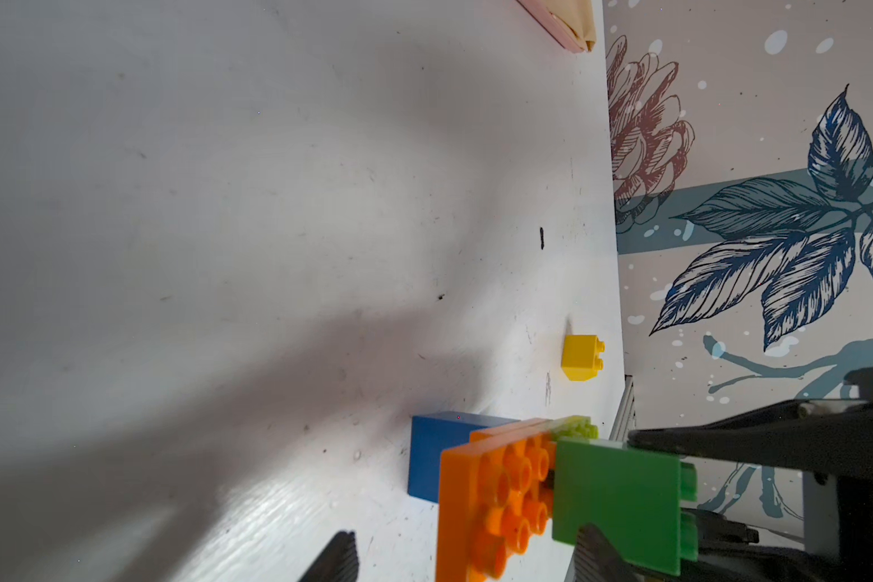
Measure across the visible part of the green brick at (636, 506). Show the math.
Real span ≈ 4.3 cm
Endpoints: (554, 490), (694, 519)
Span in the image = √((694 - 554)² + (519 - 490)²) = 143 px
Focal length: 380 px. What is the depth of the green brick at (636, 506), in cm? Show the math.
Distance = focal length × real span / span in the image = 380 × 4.3 / 143 = 11.4 cm
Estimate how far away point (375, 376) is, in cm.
14.5
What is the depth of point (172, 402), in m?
0.09
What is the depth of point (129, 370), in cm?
8.2
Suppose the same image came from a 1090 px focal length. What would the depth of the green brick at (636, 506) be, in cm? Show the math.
Distance = focal length × real span / span in the image = 1090 × 4.3 / 143 = 32.8 cm
